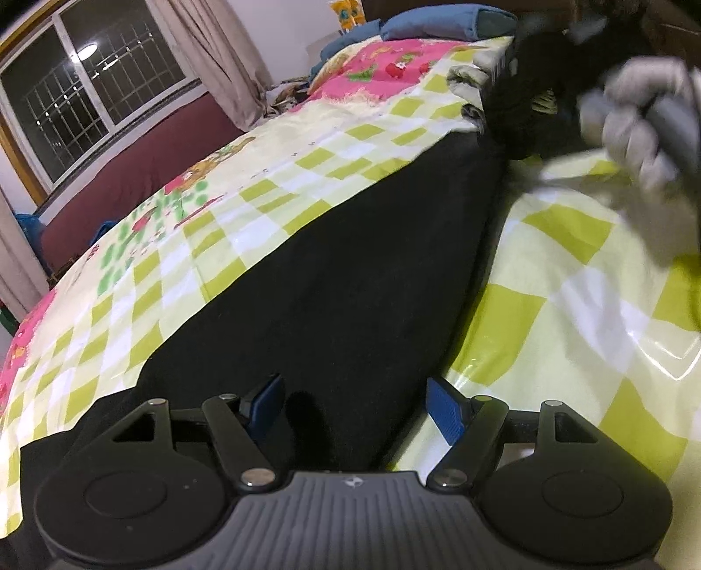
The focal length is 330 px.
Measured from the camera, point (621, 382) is 0.111 m away.
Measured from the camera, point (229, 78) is 1.536 m away.
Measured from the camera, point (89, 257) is 0.791 m away.
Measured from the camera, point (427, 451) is 0.134 m away.
